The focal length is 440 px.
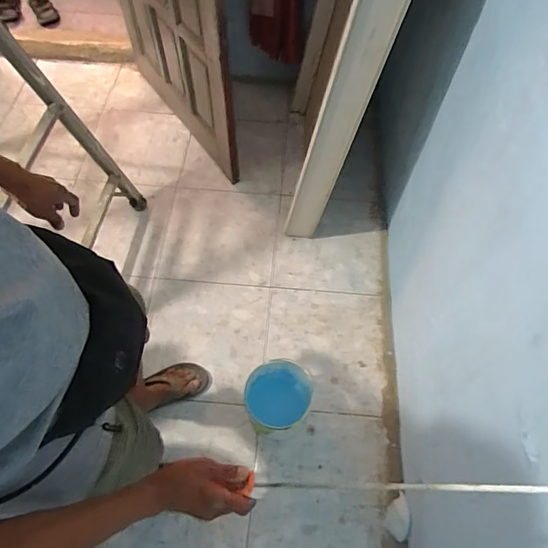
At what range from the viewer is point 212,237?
1595 mm

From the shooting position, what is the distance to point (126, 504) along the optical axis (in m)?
0.488

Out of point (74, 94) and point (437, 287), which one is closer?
point (437, 287)

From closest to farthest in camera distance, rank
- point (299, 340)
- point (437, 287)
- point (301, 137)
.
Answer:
point (437, 287), point (299, 340), point (301, 137)

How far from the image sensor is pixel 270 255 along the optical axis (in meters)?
1.543

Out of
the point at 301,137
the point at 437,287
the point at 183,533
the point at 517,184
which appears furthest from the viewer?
the point at 301,137

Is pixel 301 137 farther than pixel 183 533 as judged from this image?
Yes

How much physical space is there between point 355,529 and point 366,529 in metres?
0.030

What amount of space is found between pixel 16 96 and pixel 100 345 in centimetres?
216.5

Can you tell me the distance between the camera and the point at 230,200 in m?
1.681

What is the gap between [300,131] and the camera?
183.0cm

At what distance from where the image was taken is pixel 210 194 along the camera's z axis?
1691mm

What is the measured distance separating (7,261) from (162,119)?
1675mm

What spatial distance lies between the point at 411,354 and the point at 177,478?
0.723 meters

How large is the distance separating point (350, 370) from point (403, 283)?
0.333m

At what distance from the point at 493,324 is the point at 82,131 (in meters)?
1.232

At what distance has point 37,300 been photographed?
1.210ft

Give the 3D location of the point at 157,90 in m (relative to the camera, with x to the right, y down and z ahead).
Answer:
(-0.510, -0.805, 1.910)

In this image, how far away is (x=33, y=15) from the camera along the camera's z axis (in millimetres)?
2303

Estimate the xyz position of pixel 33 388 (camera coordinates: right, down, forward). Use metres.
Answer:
(-0.210, 0.100, 0.381)

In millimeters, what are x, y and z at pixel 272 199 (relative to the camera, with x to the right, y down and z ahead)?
(-4, -286, 1682)

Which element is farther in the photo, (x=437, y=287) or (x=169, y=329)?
(x=169, y=329)

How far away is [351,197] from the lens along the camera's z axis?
1.820m
